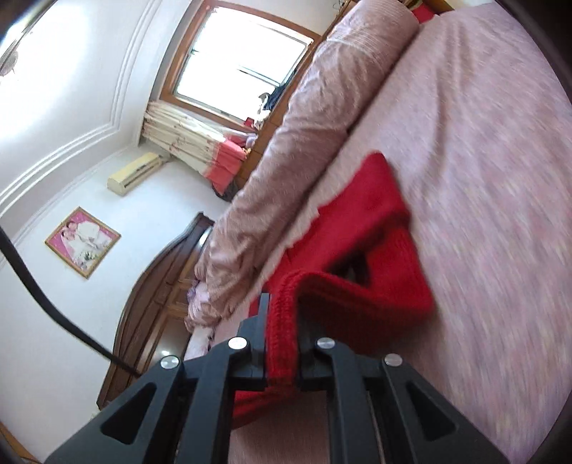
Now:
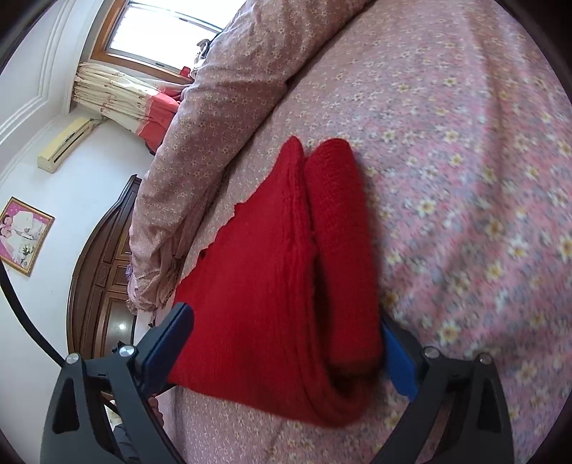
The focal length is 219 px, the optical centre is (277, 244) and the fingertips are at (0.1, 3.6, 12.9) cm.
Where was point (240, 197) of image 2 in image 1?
[321, 204]
